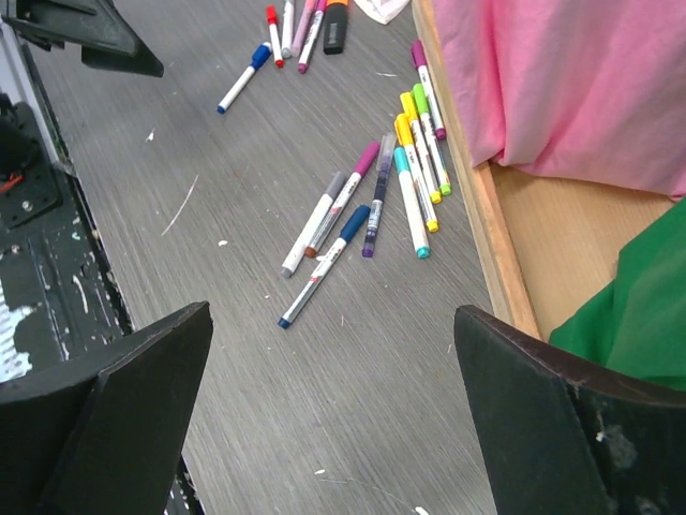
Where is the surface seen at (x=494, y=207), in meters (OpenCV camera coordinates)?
(0.128, -0.045, 0.342)

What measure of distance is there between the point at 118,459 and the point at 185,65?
1.885 ft

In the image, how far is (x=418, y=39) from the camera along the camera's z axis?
50.1cm

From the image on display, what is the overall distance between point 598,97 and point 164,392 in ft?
1.098

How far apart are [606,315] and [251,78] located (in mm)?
461

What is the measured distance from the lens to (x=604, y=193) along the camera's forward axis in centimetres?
38.2

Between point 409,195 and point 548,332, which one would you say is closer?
point 548,332

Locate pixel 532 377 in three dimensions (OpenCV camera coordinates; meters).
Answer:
(0.042, 0.025, 0.090)

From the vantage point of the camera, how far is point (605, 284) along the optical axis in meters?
0.349

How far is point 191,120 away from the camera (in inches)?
20.08

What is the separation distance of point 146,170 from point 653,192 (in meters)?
0.514

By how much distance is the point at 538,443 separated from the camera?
0.088 m

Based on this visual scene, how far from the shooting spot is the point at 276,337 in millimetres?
382

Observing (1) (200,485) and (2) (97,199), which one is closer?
(1) (200,485)

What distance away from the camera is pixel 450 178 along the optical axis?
418 millimetres

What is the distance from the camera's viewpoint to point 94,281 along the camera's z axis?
438mm

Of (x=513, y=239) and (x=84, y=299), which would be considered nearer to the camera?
(x=513, y=239)

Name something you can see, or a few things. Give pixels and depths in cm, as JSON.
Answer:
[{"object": "caps", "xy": [355, 223], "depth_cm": 40.6}, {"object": "rack", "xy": [488, 215], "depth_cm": 34.1}, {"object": "pens", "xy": [324, 266], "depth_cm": 39.4}]
